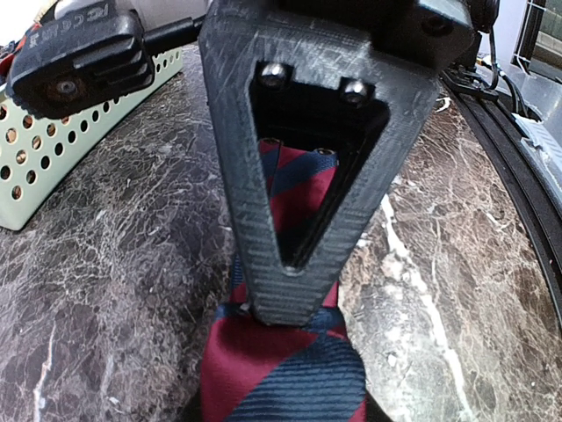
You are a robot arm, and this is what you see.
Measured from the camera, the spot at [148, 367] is 9.8 centimetres away.
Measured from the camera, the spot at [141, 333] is 10.8 centimetres away.
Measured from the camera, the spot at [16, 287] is 11.7 centimetres away.
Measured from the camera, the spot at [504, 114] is 26.8 centimetres away.
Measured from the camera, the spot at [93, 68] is 7.5 centimetres away.
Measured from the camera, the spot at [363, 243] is 14.1 centimetres away.
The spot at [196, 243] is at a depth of 14.1 centimetres.
